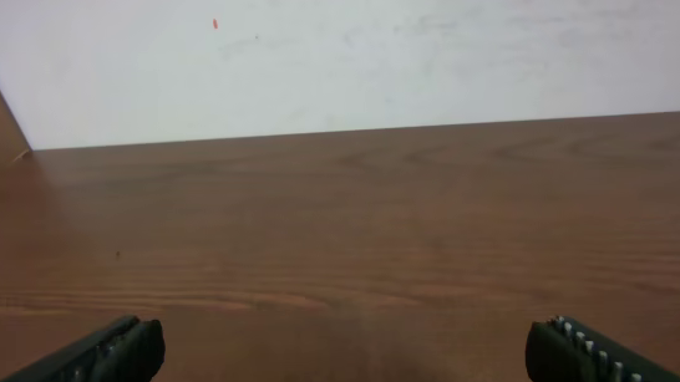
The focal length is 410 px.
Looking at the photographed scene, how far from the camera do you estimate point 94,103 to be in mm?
619

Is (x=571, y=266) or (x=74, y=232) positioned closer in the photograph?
(x=571, y=266)

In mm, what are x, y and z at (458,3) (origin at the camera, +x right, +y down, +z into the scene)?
(154, -243, 521)

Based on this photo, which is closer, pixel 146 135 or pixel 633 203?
pixel 633 203

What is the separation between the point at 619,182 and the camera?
0.434 meters

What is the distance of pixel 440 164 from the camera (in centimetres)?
50.4

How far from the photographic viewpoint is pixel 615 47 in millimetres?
538

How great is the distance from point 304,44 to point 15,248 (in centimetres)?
41.6

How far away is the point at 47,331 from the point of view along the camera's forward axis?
326 millimetres

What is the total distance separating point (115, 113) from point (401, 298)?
1.761ft

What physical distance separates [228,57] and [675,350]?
0.573 metres

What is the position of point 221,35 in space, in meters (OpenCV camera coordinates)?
(-0.162, -0.213, 0.558)

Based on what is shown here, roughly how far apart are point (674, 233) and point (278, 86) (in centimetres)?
49.4

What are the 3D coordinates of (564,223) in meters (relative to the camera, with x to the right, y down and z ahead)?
(0.216, 0.031, 0.382)

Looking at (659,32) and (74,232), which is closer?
(74,232)

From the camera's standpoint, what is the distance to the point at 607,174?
44.9cm

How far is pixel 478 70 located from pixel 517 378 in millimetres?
430

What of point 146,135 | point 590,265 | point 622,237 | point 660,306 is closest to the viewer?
point 660,306

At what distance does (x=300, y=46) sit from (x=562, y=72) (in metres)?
0.366

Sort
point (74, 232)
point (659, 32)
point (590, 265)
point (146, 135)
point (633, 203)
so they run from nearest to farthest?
1. point (590, 265)
2. point (633, 203)
3. point (74, 232)
4. point (659, 32)
5. point (146, 135)

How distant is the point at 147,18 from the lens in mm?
552

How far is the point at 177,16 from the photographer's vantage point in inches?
21.60

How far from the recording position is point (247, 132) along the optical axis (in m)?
0.630
